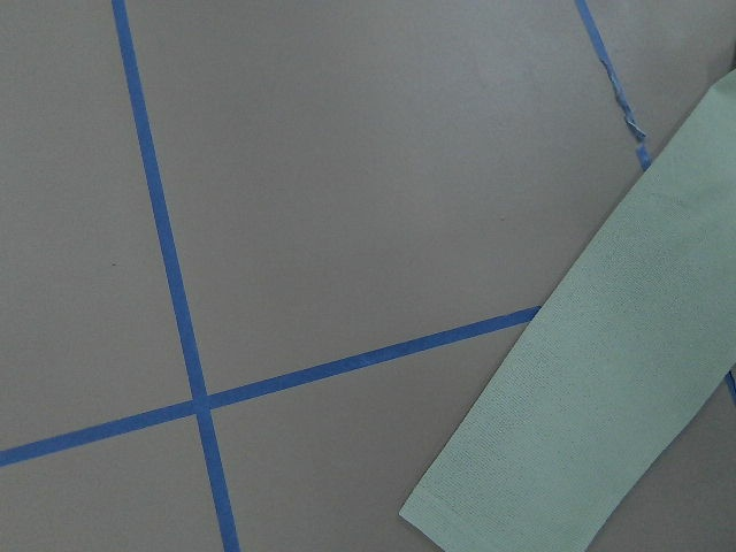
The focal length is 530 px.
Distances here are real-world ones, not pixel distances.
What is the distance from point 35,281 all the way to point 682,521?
1.650ft

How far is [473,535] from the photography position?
0.376 m

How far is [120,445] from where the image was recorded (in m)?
0.361

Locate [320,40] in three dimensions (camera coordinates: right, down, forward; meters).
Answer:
(-0.040, -0.200, 0.448)

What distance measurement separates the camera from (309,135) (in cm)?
42.8

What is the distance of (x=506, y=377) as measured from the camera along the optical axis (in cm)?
40.2

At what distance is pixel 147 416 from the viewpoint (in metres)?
0.367

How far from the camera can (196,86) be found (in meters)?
0.425

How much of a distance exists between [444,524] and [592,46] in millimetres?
424

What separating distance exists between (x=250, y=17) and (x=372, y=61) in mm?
107

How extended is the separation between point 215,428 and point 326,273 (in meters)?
0.135

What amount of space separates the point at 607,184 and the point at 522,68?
125mm

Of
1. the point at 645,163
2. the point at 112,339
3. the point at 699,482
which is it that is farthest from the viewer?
the point at 645,163

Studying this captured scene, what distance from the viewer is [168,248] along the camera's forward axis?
1.292 ft

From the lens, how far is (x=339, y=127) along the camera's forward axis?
17.04 inches

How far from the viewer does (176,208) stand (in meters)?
0.401

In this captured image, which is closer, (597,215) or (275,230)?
(275,230)

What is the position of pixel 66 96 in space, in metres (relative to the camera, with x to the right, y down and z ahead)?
(-0.233, -0.141, 0.410)

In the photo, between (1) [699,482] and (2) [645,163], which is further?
(2) [645,163]

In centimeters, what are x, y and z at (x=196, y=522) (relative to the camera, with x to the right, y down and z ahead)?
(-11.5, 16.2, 35.6)

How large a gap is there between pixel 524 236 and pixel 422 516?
227mm

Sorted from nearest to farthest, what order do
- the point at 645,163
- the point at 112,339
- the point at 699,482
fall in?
1. the point at 112,339
2. the point at 699,482
3. the point at 645,163

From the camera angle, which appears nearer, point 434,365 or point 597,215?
point 434,365
